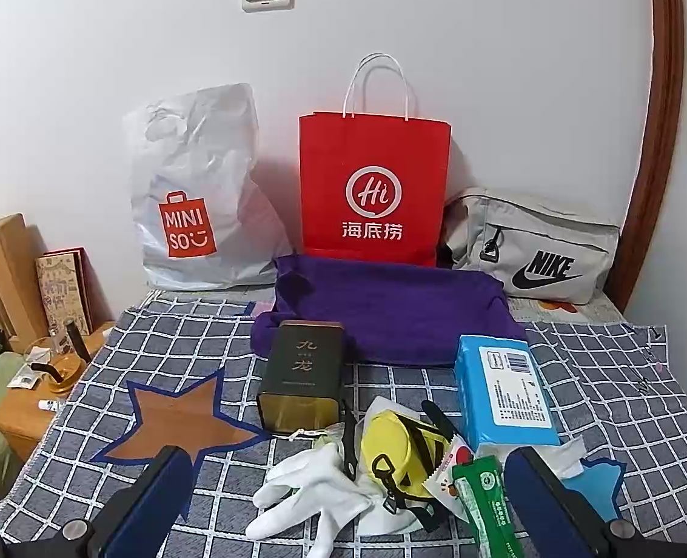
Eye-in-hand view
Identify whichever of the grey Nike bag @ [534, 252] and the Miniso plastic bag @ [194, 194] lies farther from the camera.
the grey Nike bag
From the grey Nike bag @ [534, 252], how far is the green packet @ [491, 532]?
47.6cm
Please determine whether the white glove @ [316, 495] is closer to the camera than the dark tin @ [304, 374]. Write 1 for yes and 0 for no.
1
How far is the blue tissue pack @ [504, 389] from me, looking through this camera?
34.4cm
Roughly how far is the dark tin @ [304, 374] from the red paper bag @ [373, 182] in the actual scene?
33.6cm
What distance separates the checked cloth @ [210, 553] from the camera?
23.5cm
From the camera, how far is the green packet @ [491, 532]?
23.8cm
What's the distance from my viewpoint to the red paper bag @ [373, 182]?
56.8cm
